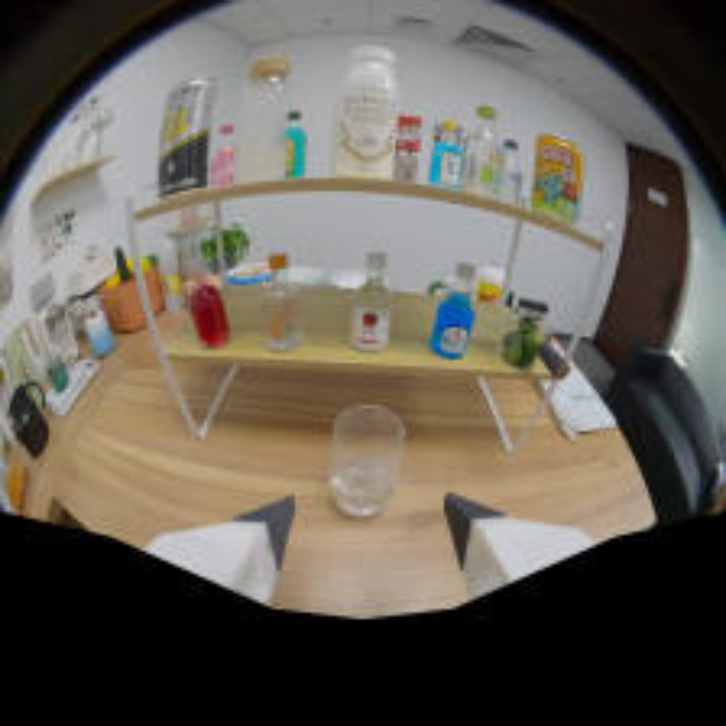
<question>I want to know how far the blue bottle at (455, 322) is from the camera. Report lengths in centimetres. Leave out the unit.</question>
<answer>26.7</answer>
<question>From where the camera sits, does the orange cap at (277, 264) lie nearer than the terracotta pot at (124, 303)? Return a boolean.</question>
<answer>True</answer>
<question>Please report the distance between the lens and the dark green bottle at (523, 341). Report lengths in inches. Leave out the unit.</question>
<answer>10.6</answer>
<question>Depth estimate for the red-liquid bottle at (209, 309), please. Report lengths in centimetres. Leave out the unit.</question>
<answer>25.3</answer>
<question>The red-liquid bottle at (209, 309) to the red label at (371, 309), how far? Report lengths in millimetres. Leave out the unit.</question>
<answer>164</answer>
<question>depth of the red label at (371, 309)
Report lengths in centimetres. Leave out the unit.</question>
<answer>26.1</answer>
